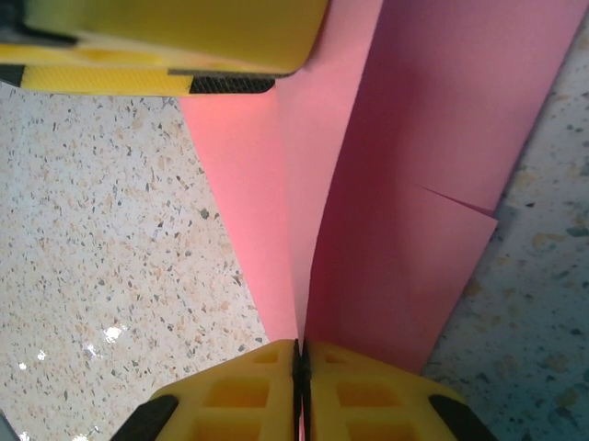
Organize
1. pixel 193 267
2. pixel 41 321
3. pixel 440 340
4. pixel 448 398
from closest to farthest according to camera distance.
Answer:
pixel 448 398, pixel 440 340, pixel 193 267, pixel 41 321

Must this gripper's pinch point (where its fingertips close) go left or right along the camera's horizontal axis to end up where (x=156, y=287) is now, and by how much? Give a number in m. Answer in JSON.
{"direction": "left", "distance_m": 0.054}

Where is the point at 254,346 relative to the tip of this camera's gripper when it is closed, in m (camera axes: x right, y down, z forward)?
(-0.014, 0.004, 0.019)

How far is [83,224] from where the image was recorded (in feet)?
0.524

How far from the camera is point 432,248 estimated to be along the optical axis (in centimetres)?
8.0

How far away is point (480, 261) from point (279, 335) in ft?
0.194

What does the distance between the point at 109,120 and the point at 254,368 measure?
0.120 metres

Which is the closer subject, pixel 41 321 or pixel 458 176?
pixel 458 176

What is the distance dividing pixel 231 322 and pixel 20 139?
16.1cm

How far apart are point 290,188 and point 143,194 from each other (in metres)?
0.066

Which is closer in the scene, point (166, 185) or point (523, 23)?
point (523, 23)

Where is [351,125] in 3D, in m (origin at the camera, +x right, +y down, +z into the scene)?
(0.013, -0.023, 0.085)

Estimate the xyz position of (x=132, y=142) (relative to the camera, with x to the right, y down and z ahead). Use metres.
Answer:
(-0.062, -0.031, 0.137)

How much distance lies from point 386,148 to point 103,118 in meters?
0.120

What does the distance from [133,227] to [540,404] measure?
136 millimetres

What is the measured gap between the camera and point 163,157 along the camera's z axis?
128mm

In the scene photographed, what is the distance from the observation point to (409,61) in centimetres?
7.7

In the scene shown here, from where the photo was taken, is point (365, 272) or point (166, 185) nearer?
point (365, 272)

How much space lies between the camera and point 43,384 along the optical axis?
0.632 feet

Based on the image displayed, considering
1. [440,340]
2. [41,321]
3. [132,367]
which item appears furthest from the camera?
[41,321]

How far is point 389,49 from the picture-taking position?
0.078 metres

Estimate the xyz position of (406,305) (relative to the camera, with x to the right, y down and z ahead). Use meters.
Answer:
(0.026, 0.019, 0.084)

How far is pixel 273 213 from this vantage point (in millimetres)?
105

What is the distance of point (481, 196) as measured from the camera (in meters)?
0.074

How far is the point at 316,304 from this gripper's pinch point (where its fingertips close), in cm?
1.4

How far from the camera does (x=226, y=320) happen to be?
4.62 inches

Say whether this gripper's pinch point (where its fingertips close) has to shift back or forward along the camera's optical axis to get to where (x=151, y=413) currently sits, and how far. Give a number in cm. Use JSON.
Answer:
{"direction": "back", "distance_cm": 3.5}
